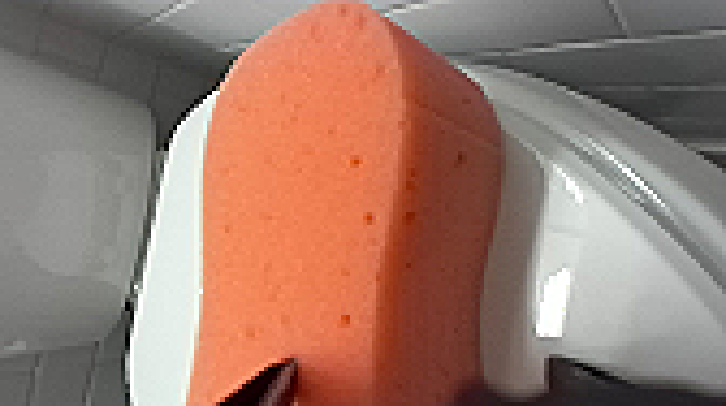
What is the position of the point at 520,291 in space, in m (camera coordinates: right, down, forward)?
(0.059, 0.030, 0.133)

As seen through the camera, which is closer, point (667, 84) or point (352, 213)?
point (352, 213)

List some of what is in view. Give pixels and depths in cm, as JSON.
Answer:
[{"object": "glossy lid", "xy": [546, 261], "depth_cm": 12.8}, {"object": "sponge", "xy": [352, 218], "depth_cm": 10.8}]

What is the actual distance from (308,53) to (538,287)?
0.113 m

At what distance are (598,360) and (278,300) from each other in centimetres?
10.1

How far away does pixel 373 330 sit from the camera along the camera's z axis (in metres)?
0.099

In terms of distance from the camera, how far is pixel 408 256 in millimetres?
104

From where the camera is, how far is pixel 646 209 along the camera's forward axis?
0.122 m

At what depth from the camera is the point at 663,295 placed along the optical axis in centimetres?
10.5

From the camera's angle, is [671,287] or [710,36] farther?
[710,36]

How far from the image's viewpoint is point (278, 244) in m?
0.129

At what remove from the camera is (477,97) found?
0.132 m

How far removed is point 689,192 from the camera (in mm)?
126

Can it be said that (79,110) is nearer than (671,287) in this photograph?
No

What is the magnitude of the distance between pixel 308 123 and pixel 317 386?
8.2cm

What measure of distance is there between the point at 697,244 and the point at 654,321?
3.5 centimetres

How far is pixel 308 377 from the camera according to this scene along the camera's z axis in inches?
4.31

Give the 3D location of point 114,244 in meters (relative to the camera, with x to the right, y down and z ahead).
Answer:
(-0.302, 0.048, 0.476)
